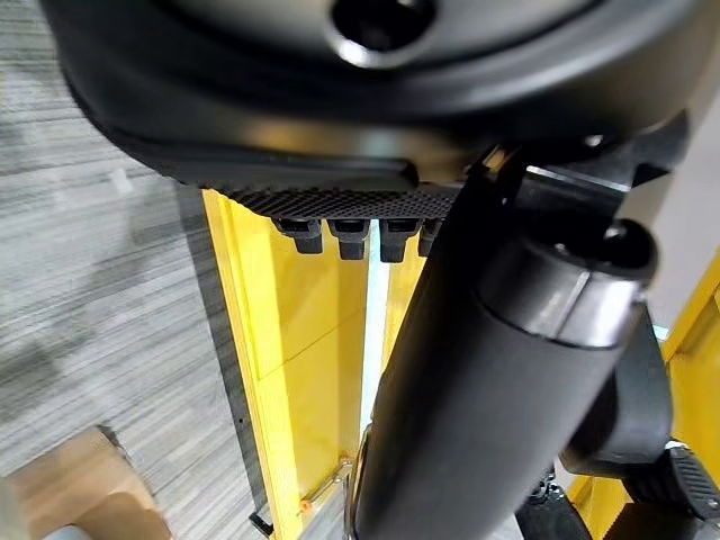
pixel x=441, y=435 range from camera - 0.068 m
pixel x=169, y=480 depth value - 0.891 m
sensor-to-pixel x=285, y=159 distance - 0.061 m
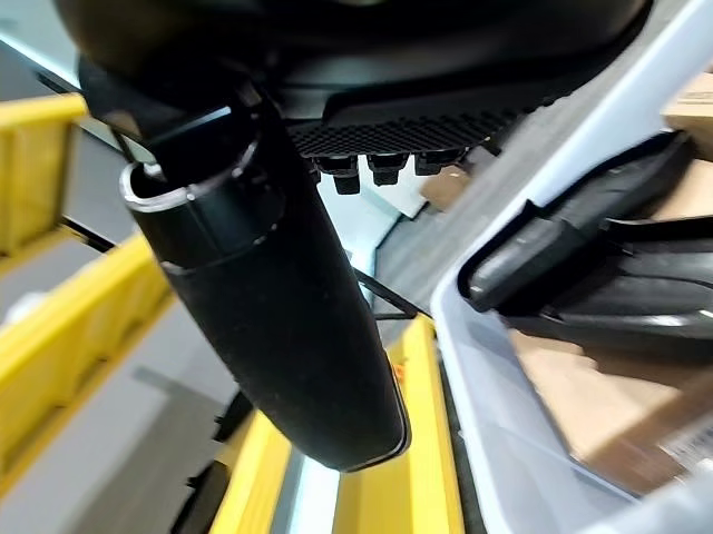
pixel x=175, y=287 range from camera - 0.061 m
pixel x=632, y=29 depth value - 0.050 m
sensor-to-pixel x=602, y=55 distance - 0.051 m
